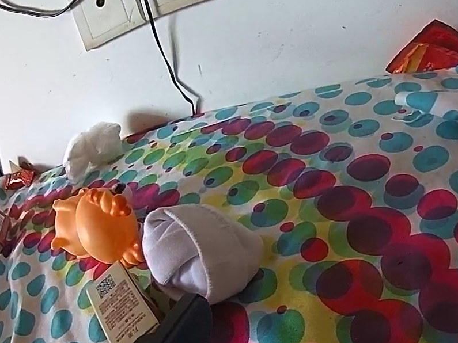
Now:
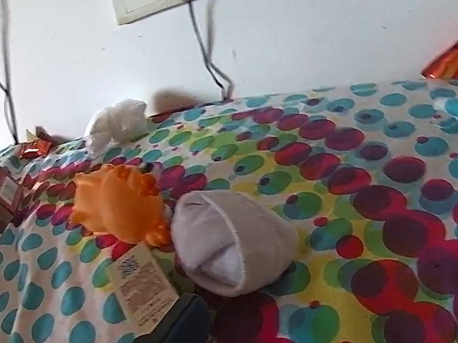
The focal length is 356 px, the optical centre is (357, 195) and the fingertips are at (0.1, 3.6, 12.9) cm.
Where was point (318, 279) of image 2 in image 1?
[285, 284]
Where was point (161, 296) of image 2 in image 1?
[135, 312]
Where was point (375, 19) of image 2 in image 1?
[334, 20]
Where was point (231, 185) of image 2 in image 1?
[202, 198]
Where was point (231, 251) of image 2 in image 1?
[196, 263]
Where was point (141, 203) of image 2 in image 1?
[115, 223]
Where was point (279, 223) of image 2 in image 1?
[242, 232]
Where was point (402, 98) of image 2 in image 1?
[367, 96]
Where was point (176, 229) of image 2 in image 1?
[144, 247]
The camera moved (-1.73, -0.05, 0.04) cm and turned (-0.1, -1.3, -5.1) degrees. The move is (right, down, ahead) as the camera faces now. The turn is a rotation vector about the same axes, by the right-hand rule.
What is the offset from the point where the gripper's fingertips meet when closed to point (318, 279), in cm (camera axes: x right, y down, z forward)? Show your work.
Same point in image 1: (285, 284)
Lens distortion: too large to triangulate
Depth ≈ 17.5 cm
Right of the camera = (x - centre x) × depth / focal length = (318 - 357) × 17.5 / 356 = -1.9 cm
Down from the camera = (y - centre y) × depth / focal length = (279 - 195) × 17.5 / 356 = 4.1 cm
Offset = (right, down, depth) - fingertips = (-1.9, 4.1, 17.5) - (0.1, 3.6, 12.9) = (-2.0, 0.5, 4.6) cm
Is that point where the fingertips would close? no
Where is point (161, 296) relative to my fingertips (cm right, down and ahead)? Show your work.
Same point in image 1: (135, 312)
Lens distortion: too large to triangulate
Depth ≈ 14.0 cm
Right of the camera ≈ -9.0 cm
Down from the camera ≈ 4.6 cm
Offset = (right, down, depth) - fingertips = (-9.0, 4.6, 14.0) - (0.1, 3.6, 12.9) = (-9.1, 1.0, 1.1) cm
Is that point where the fingertips would close? no
